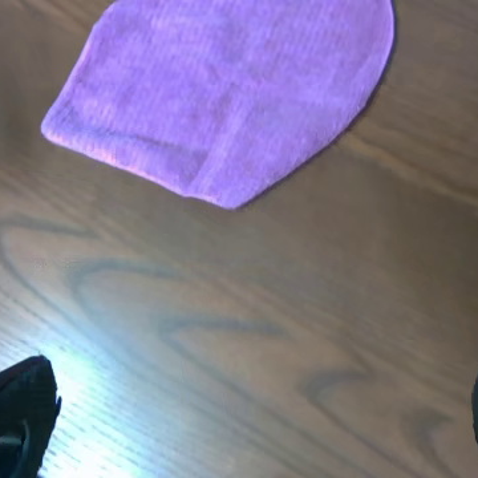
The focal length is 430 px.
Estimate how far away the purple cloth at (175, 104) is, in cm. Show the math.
Actual span ≈ 31.0 cm
Edges: (55, 104), (364, 104)
Apparent span = 364 - 55 = 309 px
Distance = focal length * actual span / apparent span = 430 * 31.0 / 309 = 43.1 cm
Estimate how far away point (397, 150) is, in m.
0.420
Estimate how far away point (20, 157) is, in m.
0.424
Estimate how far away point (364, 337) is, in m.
0.379
